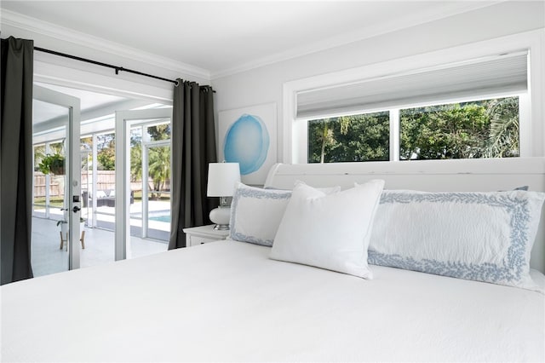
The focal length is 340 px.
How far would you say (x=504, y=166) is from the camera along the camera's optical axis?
1972mm

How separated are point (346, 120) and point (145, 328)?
2.48 metres

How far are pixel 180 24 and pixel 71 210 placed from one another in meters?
1.92

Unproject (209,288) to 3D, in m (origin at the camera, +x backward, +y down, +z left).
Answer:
(-1.39, 0.43, 0.25)

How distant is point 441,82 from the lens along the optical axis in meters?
2.49

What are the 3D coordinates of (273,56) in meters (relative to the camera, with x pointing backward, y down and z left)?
(-3.33, -1.20, -0.01)

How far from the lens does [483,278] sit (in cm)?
146

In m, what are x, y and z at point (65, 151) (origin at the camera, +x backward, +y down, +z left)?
(-3.12, -0.27, 1.87)

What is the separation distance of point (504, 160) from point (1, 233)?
3.30 metres

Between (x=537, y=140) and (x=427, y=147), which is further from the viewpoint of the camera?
(x=427, y=147)

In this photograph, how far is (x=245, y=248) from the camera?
7.06 ft

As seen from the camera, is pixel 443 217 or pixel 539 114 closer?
pixel 443 217

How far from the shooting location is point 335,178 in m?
2.61

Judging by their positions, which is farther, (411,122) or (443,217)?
(411,122)

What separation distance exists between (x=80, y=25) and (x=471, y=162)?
9.78 ft

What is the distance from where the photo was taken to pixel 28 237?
2.52 m

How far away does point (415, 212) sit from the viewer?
5.56ft

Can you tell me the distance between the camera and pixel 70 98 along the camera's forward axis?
10.2 feet

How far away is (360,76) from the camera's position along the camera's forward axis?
2.81 meters

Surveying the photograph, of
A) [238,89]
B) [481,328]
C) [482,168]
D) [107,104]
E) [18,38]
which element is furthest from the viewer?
[107,104]

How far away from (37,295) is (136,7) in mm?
1994

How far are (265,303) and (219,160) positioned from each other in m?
2.78

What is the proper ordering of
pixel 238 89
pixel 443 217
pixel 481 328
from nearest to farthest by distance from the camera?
pixel 481 328, pixel 443 217, pixel 238 89
